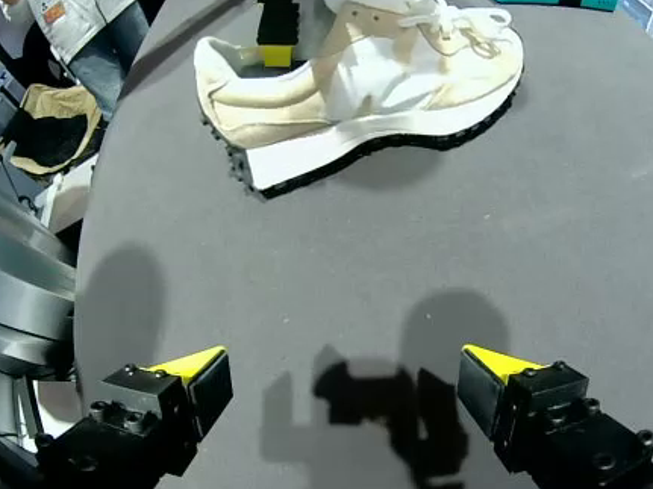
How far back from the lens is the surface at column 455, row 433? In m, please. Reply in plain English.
I'd estimate 0.171 meters.
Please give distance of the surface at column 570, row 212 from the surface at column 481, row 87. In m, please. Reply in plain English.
0.126 meters
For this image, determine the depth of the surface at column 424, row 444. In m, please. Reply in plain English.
Maybe 0.173 meters.
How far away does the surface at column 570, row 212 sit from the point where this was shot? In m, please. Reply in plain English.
About 0.205 meters.
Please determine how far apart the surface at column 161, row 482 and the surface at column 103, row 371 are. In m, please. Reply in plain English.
Approximately 0.119 meters.
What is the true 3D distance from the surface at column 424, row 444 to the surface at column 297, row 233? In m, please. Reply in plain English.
Estimated: 0.180 meters.
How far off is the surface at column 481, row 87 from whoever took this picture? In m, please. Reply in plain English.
The depth is 0.213 meters.
